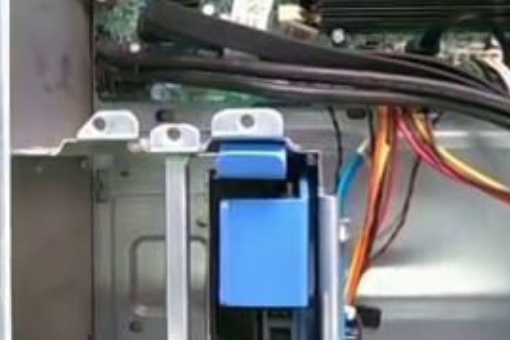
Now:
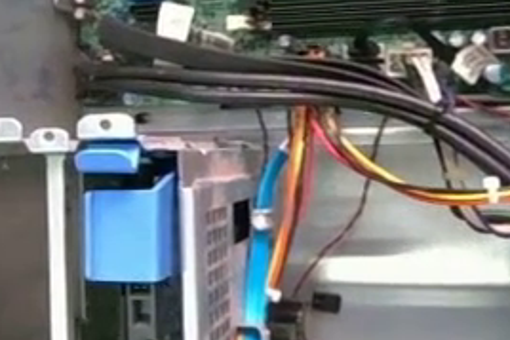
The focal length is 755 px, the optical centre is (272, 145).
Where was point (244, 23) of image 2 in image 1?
[296, 14]
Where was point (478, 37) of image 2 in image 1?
out of view
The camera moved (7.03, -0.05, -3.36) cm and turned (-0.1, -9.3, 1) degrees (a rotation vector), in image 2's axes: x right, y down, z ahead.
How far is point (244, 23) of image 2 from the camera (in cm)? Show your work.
Same point in image 1: (296, 14)
Lens distortion: small
With the camera's turn undone = (296, 14) rotated by (0.1, 9.3, -1) degrees = (418, 9)
Disparity in x = 418 - 244 = 174 px
Pixels from centre = 418 - 272 = 146 px
Depth = (focal length * move right - pixels from centre * move ahead) / disparity = (755 * 7.03 - 146 * (-3.36)) / 174 = (5307.65 - (-490.56)) / 174 = 5798.21 / 174 = 33.3 cm
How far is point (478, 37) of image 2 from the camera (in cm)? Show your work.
Same point in image 1: out of view, so can't triangulate
Depth by eye ~ 31.8 cm
